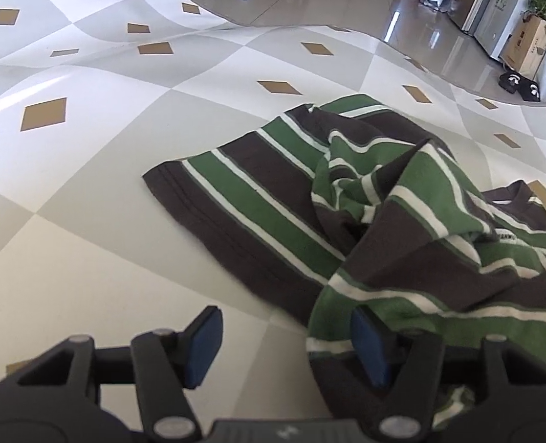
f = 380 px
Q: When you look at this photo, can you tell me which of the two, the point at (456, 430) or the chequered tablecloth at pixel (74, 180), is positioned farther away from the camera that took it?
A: the chequered tablecloth at pixel (74, 180)
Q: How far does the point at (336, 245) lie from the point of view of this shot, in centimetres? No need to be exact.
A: 24 cm
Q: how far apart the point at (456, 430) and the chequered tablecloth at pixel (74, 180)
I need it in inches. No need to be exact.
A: 11 in
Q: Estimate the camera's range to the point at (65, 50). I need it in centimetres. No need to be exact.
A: 49 cm
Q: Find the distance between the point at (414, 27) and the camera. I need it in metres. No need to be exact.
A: 2.14 m
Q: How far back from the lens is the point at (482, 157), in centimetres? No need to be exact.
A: 41 cm
